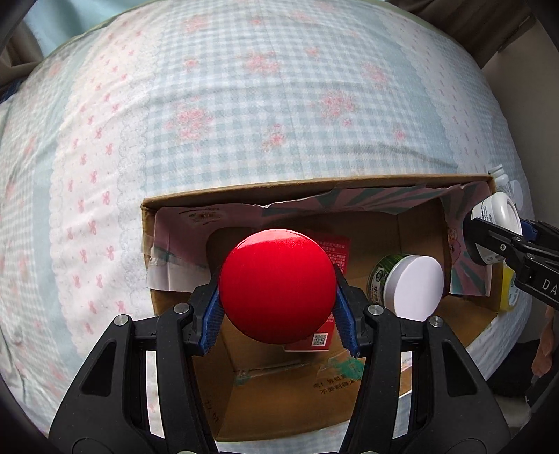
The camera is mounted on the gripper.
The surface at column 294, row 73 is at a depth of 22.4cm.
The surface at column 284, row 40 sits 23.1cm from the camera.
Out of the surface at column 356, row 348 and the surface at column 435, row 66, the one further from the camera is the surface at column 435, row 66.
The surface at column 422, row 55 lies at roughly 27.6cm from the camera.
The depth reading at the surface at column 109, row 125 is 18.8cm.
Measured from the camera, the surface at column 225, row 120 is 20.6cm away.
